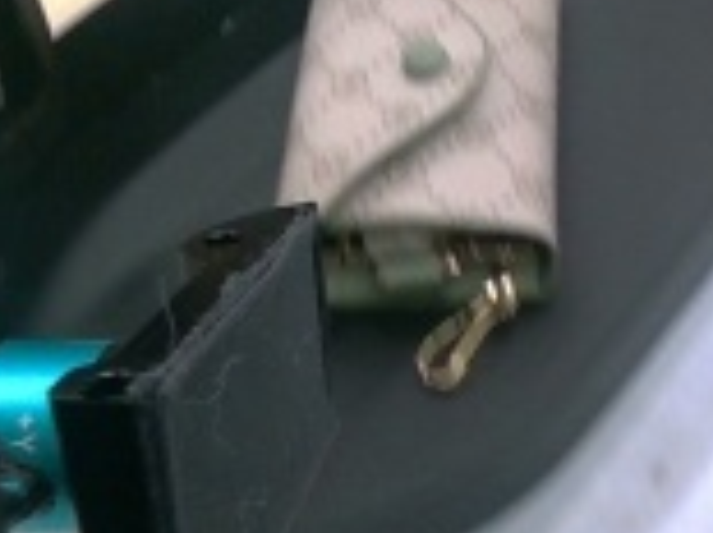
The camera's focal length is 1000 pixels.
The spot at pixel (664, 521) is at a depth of 0.19 m.
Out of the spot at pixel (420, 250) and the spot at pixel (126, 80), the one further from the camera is the spot at pixel (126, 80).
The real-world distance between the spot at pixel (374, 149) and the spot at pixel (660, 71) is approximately 0.09 m.
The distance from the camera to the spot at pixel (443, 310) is 0.22 m.
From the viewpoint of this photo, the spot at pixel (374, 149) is 0.22 m away.
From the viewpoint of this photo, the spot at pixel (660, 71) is 0.26 m away.
